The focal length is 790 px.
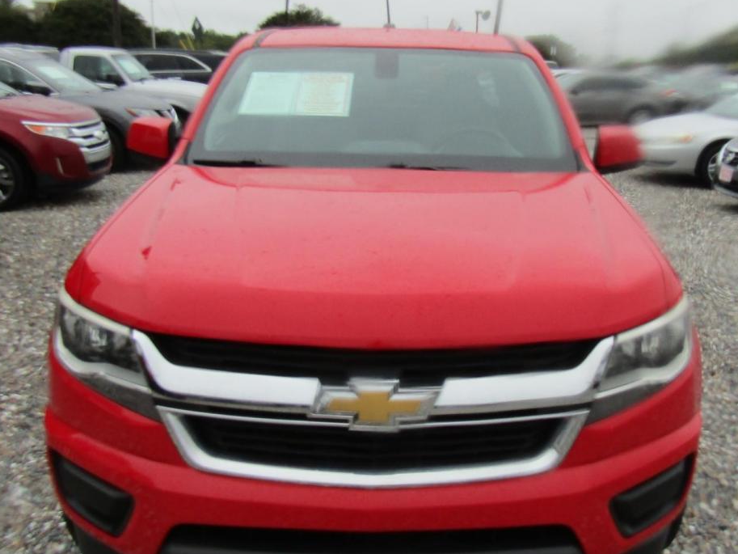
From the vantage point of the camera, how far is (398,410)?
5.55 feet

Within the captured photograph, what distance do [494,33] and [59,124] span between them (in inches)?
220

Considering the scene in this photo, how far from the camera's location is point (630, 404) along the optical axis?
5.86 ft

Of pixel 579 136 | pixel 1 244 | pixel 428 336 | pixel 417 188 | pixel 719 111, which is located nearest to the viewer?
pixel 428 336

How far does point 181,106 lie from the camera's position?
38.5ft

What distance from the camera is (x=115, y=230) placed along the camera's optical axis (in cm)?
222

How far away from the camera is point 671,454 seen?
1.85 m

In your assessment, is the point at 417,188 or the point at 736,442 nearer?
the point at 417,188

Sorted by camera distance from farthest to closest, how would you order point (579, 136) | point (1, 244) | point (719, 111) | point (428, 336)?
1. point (719, 111)
2. point (1, 244)
3. point (579, 136)
4. point (428, 336)

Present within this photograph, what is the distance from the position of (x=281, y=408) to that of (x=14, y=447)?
2048 millimetres

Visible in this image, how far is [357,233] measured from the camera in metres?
2.06

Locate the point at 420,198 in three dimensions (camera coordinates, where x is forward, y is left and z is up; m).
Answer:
(2.35, -0.16, 0.23)

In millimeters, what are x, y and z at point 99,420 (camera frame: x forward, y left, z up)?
(1852, 617, -330)

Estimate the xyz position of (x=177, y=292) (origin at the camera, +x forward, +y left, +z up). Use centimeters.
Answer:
(183, 44, -4)

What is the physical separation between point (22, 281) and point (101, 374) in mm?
4126

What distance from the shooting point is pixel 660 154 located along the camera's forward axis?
414 inches

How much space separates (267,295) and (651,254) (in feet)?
3.40

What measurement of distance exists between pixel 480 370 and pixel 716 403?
243 centimetres

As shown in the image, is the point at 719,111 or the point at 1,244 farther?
the point at 719,111

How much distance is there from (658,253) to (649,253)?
6cm

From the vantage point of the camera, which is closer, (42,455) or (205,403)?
(205,403)

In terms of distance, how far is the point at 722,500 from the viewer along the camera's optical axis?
9.33 feet

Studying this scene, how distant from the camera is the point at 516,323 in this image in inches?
67.8
